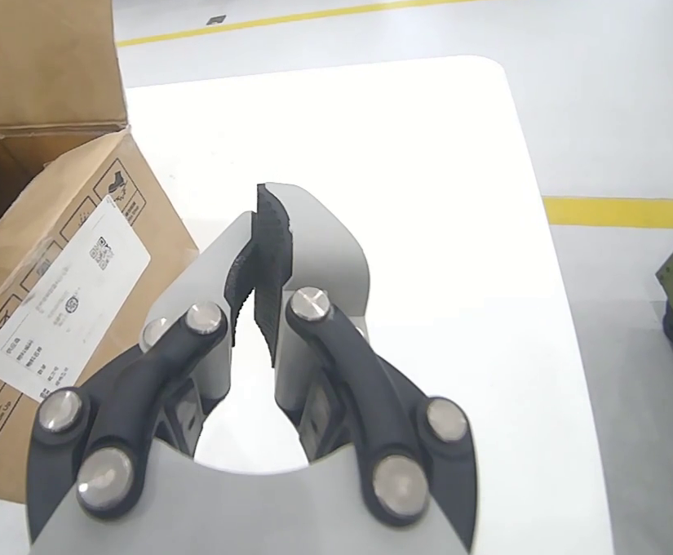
From where this photo was taken, how far away is the box seen at [113, 198], in m?

0.249 metres

For this image, determine the depth of the surface at [192, 278]. Report lengths in m.

0.096 metres

Is the surface at [661, 415] more remote from the camera than the surface at [538, 11]? (yes/no)

no

I need to know: is the surface at [458, 280] nearer the camera than the surface at [654, 212] is? (yes/no)

yes

Is the gap between the camera and the surface at [618, 250] smaller than 2 metres? (yes/no)

yes

